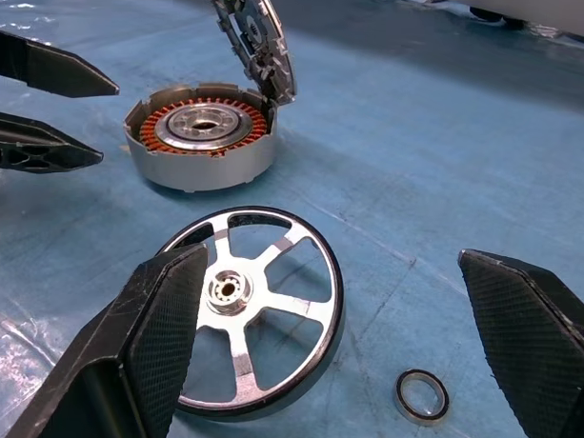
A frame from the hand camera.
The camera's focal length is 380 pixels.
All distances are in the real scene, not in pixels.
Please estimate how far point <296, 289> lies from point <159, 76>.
28.7cm

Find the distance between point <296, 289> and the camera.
18.1cm

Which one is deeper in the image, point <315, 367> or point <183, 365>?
point <315, 367>

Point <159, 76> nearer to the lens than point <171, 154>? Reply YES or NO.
NO

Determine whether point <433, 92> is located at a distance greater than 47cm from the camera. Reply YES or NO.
NO

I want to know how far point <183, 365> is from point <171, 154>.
15.5cm

